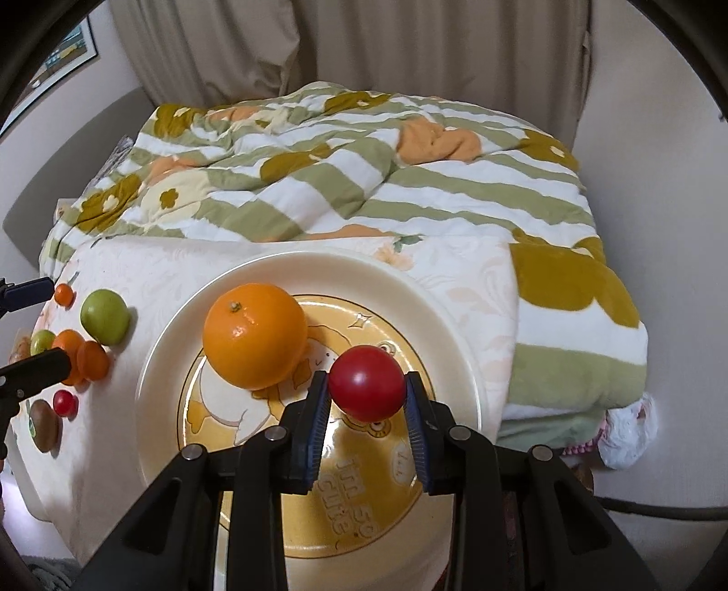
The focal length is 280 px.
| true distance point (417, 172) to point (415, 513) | 24.1 inches |
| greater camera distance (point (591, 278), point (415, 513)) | point (591, 278) |
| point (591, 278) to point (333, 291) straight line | 12.5 inches |
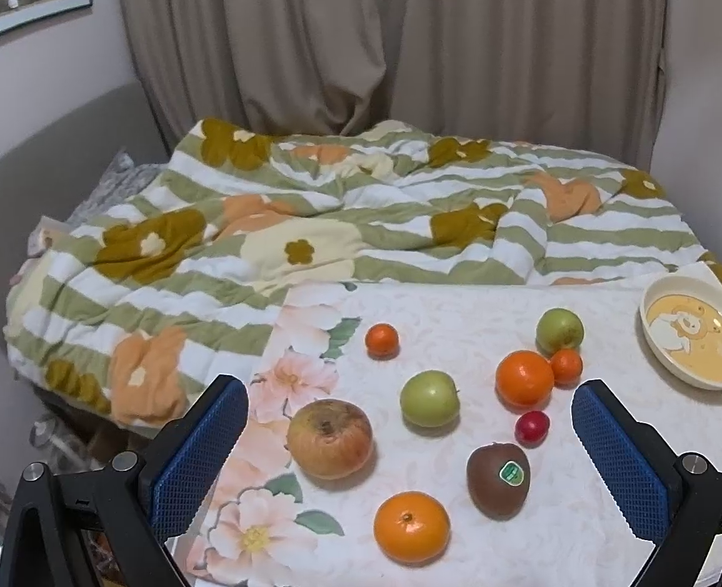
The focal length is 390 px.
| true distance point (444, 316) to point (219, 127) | 39.7 inches |
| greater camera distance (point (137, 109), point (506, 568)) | point (137, 109) |
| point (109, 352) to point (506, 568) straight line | 32.1 inches |
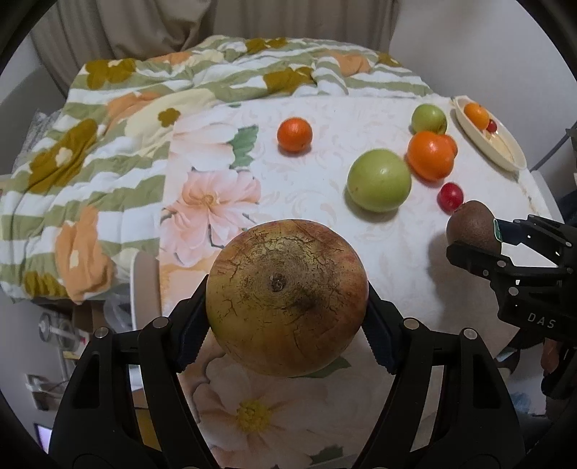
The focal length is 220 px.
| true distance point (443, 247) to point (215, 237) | 8.2 inches |
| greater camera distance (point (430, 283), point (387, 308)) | point (430, 283) |
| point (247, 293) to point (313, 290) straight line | 0.9 inches |
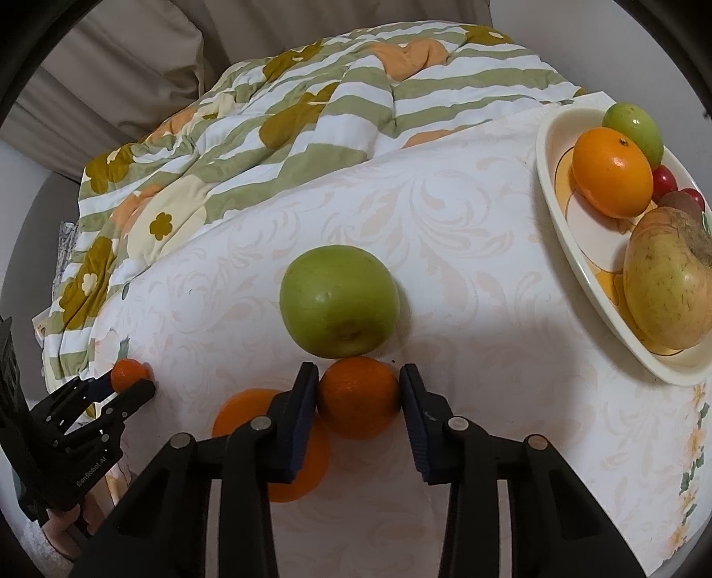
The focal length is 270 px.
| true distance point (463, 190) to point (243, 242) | 6.0 inches |
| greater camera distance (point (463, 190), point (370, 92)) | point (370, 92) |
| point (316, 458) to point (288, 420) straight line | 1.5 inches |
